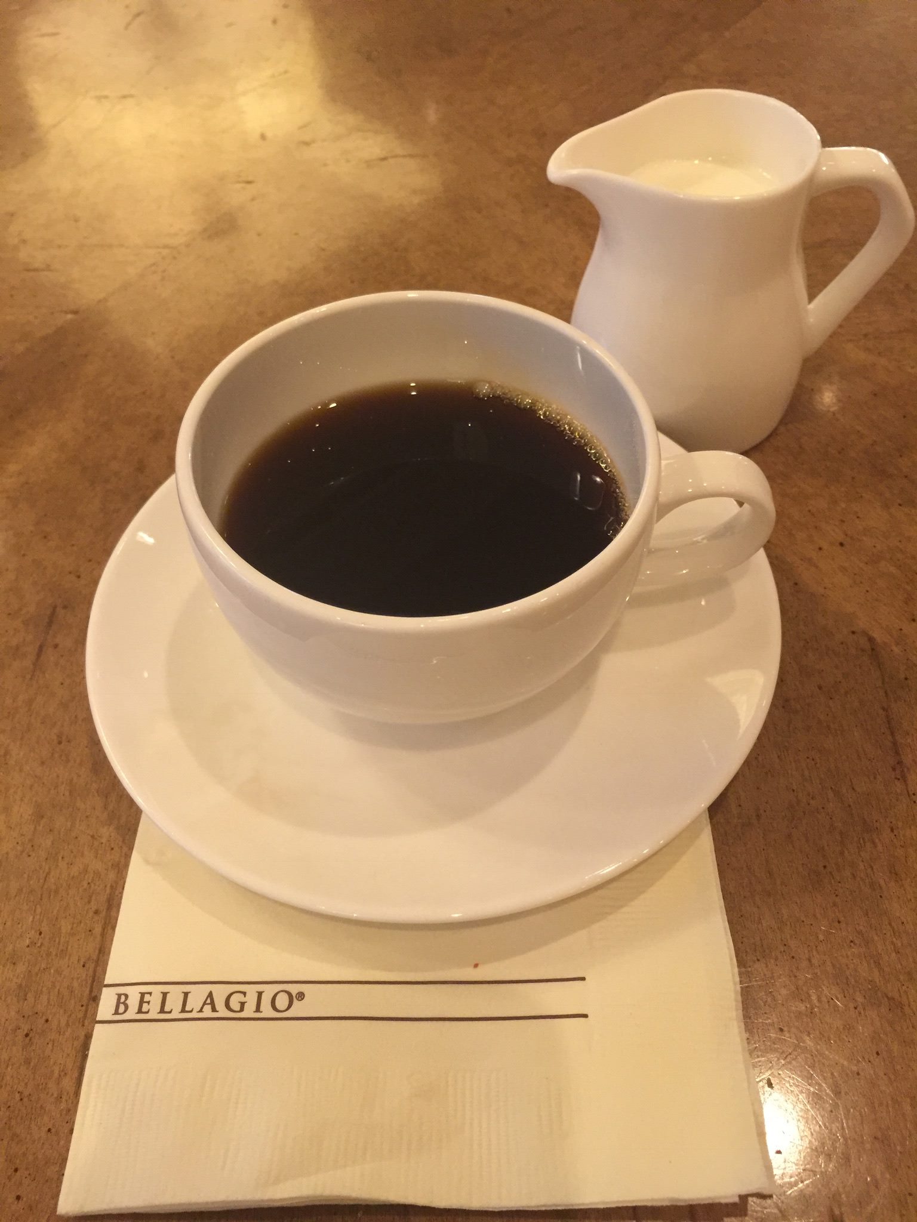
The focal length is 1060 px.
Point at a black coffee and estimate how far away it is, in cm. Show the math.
Location: (424, 499)
Edge pixels: (226, 510), (619, 491)
Apparent size = √((619 − 226)² + (510 − 491)²) = 393 px
True size ≈ 9.3 cm
Depth = focal length × true size ÷ apparent size = 1060 × 9.3 ÷ 393 = 25.1 cm
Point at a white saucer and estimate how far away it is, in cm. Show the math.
Location: (424, 781)
Edge pixels: (102, 742), (747, 752)
Apparent size = √((747 − 102)² + (752 − 742)²) = 645 px
True size ≈ 13.6 cm
Depth = focal length × true size ÷ apparent size = 1060 × 13.6 ÷ 645 = 22.4 cm
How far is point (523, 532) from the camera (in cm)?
24.6
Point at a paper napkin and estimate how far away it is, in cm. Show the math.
Location: (416, 1050)
Edge pixels: (88, 1060), (744, 1045)
Apparent size = √((744 − 88)² + (1060 − 1045)²) = 656 px
True size ≈ 12.5 cm
Depth = focal length × true size ÷ apparent size = 1060 × 12.5 ÷ 656 = 20.2 cm
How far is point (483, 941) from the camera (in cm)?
21.4
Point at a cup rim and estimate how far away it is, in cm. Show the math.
Location: (373, 620)
Edge pixels: (179, 488), (659, 469)
Apparent size = √((659 − 179)² + (488 − 469)²) = 480 px
True size ≈ 9.0 cm
Depth = focal length × true size ÷ apparent size = 1060 × 9.0 ÷ 480 = 19.9 cm
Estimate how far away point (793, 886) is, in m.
0.228
